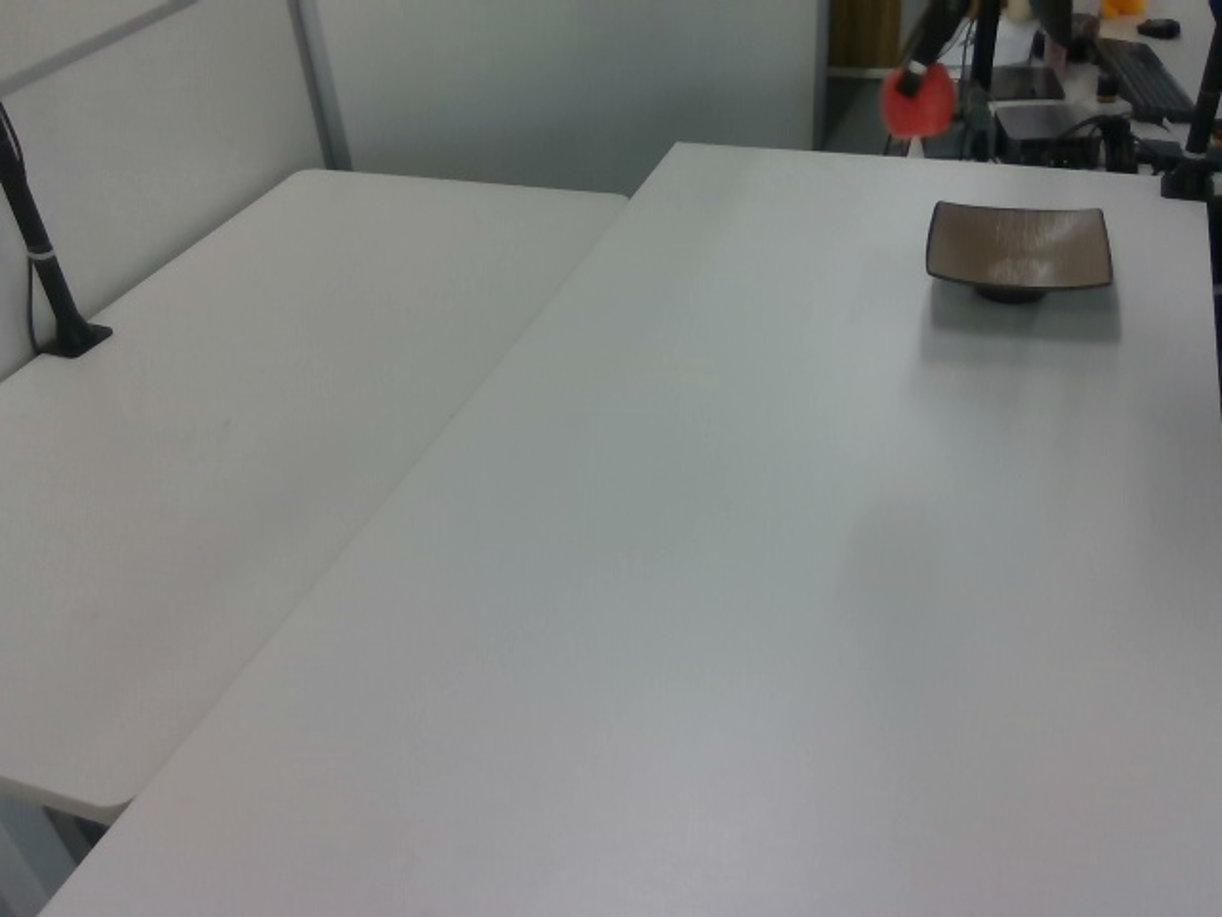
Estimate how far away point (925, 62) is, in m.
1.19
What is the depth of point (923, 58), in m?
1.17
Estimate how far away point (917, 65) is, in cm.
119.4
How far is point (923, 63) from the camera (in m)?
1.19
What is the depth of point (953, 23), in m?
1.14
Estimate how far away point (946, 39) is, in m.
1.15
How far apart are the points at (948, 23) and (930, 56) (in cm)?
3.7
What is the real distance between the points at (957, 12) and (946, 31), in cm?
2.0
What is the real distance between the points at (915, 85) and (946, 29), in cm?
7.0
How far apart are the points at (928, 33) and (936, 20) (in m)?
0.01
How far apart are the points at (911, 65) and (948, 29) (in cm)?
6.0
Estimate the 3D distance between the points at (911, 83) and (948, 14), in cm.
8.6
